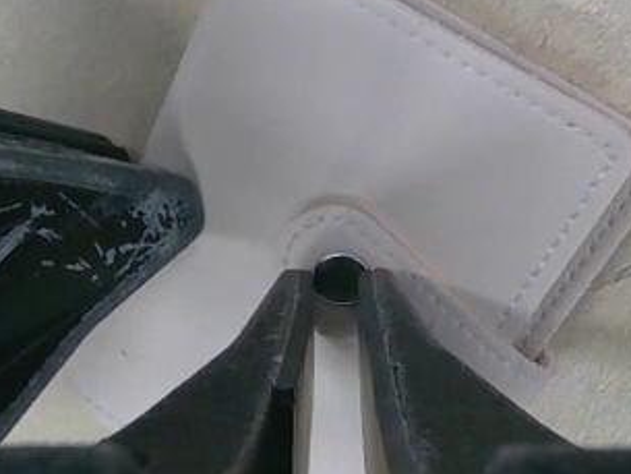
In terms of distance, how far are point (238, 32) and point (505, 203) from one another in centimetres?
5.3

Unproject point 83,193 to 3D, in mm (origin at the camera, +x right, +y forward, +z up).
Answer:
(-36, 140, 7)

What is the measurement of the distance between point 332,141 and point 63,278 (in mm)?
49

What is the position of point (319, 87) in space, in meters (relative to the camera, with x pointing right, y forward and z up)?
(0.001, 0.150, 0.025)

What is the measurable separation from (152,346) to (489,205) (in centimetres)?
7.6

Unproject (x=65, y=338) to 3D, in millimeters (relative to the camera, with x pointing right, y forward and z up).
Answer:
(-40, 144, -16)

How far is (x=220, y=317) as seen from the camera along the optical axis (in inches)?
6.80

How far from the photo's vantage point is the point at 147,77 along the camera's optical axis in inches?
6.73

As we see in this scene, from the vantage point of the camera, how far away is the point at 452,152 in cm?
14.4

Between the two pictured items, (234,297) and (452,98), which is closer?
(452,98)

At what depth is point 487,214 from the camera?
14.5cm

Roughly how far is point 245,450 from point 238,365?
2.5 cm

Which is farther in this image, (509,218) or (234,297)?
(234,297)

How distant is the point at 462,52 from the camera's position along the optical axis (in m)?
0.139

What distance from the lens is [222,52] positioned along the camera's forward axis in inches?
6.05

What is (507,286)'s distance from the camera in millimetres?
149

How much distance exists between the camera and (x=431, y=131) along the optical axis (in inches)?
5.70

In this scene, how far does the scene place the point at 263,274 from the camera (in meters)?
0.165
